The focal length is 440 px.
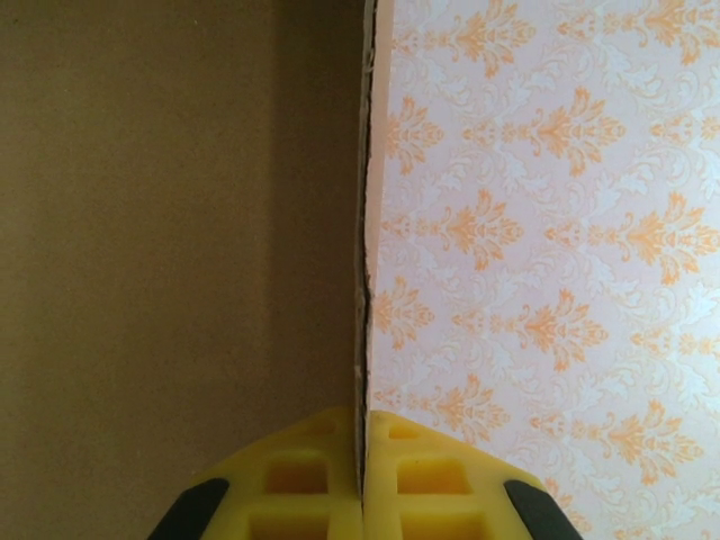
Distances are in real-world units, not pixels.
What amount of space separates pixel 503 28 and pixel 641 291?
0.698 ft

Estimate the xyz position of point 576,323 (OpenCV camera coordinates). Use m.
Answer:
(0.153, 0.041, 0.316)

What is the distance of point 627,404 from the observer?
30.8 centimetres

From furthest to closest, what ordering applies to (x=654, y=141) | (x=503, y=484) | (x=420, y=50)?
1. (x=420, y=50)
2. (x=654, y=141)
3. (x=503, y=484)

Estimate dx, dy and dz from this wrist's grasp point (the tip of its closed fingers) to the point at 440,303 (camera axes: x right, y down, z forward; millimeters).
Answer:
(60, -6, 255)

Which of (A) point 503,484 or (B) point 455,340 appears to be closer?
(A) point 503,484

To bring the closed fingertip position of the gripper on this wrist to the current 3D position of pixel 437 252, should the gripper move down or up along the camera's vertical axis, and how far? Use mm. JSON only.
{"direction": "up", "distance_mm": 46}

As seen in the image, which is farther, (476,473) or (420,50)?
(420,50)

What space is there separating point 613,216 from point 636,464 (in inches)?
6.92

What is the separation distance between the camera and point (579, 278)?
31.4cm

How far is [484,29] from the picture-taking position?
324 mm

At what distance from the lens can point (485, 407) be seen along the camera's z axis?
0.341 metres

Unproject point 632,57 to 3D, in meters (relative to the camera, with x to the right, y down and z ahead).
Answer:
(0.181, -0.141, 0.294)

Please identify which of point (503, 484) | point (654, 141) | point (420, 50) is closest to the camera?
point (503, 484)

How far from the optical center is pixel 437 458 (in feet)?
0.233

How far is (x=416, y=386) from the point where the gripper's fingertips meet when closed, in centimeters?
27.6

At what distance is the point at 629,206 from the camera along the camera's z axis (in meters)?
0.300

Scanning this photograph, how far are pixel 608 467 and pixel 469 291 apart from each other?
0.159 metres

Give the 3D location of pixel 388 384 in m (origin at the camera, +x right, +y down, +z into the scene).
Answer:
(0.020, 0.098, 0.365)

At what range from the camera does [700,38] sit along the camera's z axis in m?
0.281

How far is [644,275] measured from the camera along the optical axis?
0.984 ft

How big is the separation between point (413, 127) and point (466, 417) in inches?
9.17

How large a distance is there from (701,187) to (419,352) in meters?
0.226

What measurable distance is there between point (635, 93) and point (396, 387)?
276mm

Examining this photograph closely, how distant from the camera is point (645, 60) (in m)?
0.292

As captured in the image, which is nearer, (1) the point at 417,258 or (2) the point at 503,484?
(2) the point at 503,484

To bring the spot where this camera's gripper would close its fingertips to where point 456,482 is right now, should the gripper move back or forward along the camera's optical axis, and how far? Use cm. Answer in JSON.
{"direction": "back", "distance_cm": 2.4}
